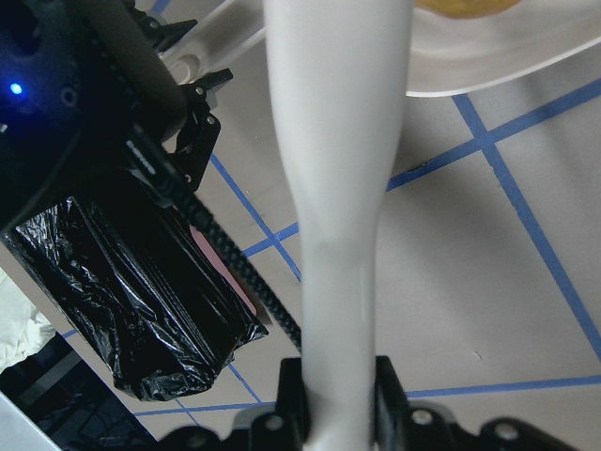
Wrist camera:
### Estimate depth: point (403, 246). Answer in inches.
15.5

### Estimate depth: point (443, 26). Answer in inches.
10.9

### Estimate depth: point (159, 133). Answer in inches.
5.1

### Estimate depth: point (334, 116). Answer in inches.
4.6

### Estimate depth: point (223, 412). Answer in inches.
29.7

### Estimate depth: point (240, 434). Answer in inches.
4.5

